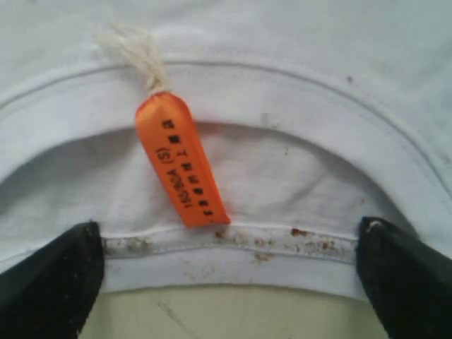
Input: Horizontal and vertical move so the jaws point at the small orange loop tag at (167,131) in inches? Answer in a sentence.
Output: Centering the claw on the small orange loop tag at (167,131) means moving it 0.7 inches to the left and 1.8 inches up.
